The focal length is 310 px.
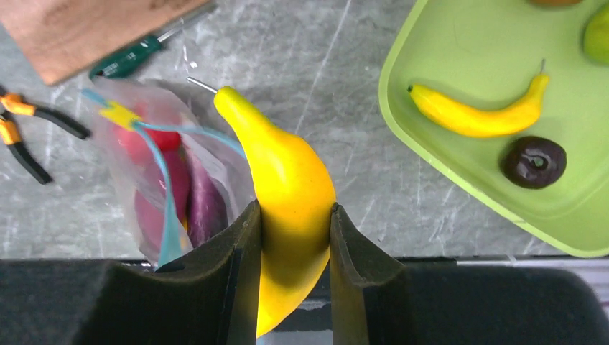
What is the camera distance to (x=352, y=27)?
1.156ft

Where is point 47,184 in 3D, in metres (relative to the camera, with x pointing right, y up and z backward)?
(-0.338, -0.017, -0.397)

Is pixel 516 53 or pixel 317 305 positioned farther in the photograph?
pixel 317 305

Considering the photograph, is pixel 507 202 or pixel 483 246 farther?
pixel 483 246

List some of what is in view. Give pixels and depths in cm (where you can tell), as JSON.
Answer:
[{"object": "green pear", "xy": [597, 32]}, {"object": "lime-green plastic tray", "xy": [459, 65], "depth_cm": 36.4}, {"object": "green-handled screwdriver", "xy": [129, 61], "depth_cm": 34.0}, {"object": "brown wooden board", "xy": [93, 29], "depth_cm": 33.6}, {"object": "yellow toy banana", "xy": [287, 180], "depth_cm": 12.6}, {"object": "brown round fruit", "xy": [533, 162], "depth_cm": 34.5}]

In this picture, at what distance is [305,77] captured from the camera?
0.37m

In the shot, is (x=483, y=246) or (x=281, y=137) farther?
(x=483, y=246)

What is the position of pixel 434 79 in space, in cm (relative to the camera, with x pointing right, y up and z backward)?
(14.8, 10.8, -36.7)

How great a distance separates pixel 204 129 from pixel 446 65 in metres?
0.29

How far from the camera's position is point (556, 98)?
376 mm

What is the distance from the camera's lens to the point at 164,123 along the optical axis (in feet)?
1.09

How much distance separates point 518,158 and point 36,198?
1.968ft

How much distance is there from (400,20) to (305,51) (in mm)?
113

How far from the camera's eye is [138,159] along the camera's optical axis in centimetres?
32.7

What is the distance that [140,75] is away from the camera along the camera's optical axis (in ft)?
1.19

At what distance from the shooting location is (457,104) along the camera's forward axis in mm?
347

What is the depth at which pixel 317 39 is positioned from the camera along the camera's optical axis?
0.35m

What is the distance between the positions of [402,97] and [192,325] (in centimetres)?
36.0
